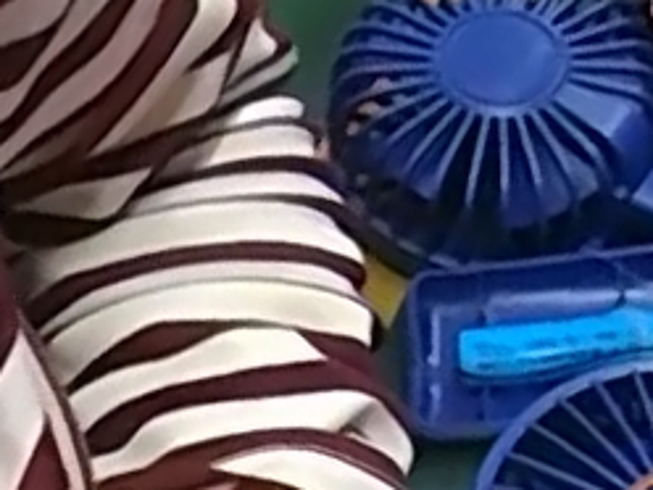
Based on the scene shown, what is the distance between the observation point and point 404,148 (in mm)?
362

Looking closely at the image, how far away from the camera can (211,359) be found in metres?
0.281

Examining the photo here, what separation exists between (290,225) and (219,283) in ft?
0.081

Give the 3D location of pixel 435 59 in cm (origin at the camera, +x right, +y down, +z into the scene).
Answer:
(2.7, -4.6, 37.0)

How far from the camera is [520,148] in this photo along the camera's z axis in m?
0.355

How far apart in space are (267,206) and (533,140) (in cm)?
8.3

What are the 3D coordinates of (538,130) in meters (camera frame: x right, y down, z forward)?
(0.051, -0.028, 0.358)

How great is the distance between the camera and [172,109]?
292 mm

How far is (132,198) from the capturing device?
30.0 cm

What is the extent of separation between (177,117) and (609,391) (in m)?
0.105

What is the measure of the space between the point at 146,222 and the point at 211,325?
0.028 meters

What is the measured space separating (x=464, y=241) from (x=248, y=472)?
4.79 inches

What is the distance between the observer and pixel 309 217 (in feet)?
1.018

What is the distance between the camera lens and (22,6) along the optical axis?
242mm

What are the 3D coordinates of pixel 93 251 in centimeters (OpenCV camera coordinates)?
(-4.6, 0.1, 29.7)

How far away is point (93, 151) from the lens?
28.4cm

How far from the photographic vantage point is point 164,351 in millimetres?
284

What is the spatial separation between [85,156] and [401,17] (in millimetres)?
118
